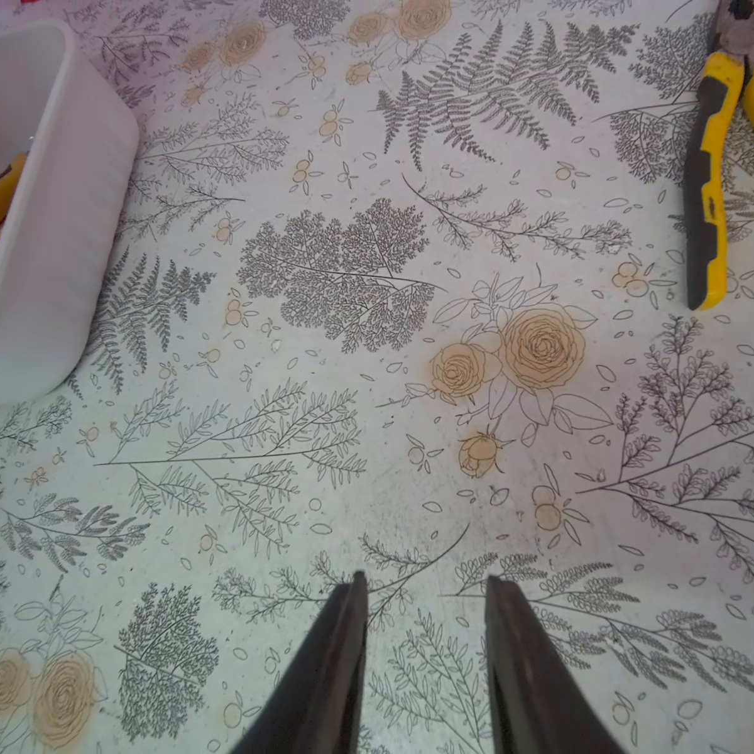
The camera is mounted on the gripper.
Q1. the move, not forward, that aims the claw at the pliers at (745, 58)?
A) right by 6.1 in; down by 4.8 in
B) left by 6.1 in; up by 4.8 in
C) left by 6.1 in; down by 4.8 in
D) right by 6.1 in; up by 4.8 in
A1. D) right by 6.1 in; up by 4.8 in

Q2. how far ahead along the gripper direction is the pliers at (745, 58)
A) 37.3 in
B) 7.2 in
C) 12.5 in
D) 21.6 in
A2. B) 7.2 in

